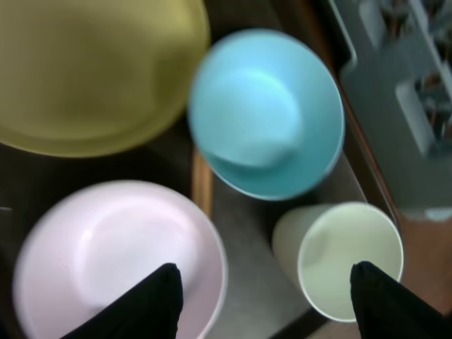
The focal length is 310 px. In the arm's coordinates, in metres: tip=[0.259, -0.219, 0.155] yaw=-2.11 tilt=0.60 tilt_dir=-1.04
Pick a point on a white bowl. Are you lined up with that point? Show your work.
White bowl: pixel (124, 227)
Where the gripper would land, going straight down: (208, 230)
Gap right in the image ≈ -0.056 m
Gap up in the image ≈ -0.001 m
Image right, in the arm's axes = (cos(yaw), sin(yaw)) = (cos(-2.11), sin(-2.11)) = (-0.513, -0.858)
Image up, in the arm's axes = (-sin(yaw), cos(yaw)) = (0.858, -0.513)
Move = gap right × image right + gap up × image up = -0.056 × (-0.513, -0.858) + (-0.001) × (0.858, -0.513) = (0.028, 0.049) m
Goal = tip + move = (0.259, -0.219) + (0.028, 0.049) = (0.287, -0.170) m
Length of the move = √(0.028² + 0.049²) = 0.056 m
Lined up (within 0.02 m)? 0.056 ≥ 0.02, so no
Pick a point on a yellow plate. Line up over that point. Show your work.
Yellow plate: pixel (78, 66)
Where the gripper would land, going straight down: (208, 230)
Gap right in the image ≈ -0.093 m
Gap up in the image ≈ 0.119 m
Image right, in the arm's axes = (cos(yaw), sin(yaw)) = (cos(-2.11), sin(-2.11)) = (-0.513, -0.858)
Image up, in the arm's axes = (-sin(yaw), cos(yaw)) = (0.858, -0.513)
Move = gap right × image right + gap up × image up = -0.093 × (-0.513, -0.858) + 0.119 × (0.858, -0.513) = (0.150, 0.019) m
Goal = tip + move = (0.259, -0.219) + (0.150, 0.019) = (0.409, -0.200) m
Length of the move = √(0.150² + 0.019²) = 0.151 m
Already lined up (within 0.02 m)? 0.151 ≥ 0.02, so no
